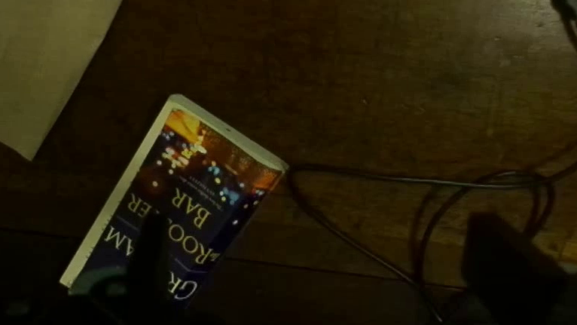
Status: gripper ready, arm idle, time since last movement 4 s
Query: Point x=444, y=69 or point x=277, y=309, which one's closer?
Result: point x=444, y=69
Query: Can you tell how far point x=210, y=13 is from the camera?
Result: 41.2 centimetres
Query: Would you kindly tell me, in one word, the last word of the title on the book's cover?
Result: Bar
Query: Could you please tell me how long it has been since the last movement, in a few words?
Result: 4 seconds
Query: What's the camera's distance to the book at pixel x=184, y=196?
Result: 41.9 centimetres
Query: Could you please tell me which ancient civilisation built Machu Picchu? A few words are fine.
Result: The Inca
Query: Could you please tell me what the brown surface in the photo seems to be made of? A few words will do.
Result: Wood
Query: Please tell me the depth of point x=560, y=31 as seen from the camera.
Result: 41.5 centimetres
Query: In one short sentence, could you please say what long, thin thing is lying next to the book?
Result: A dark cable is lying next to the book.
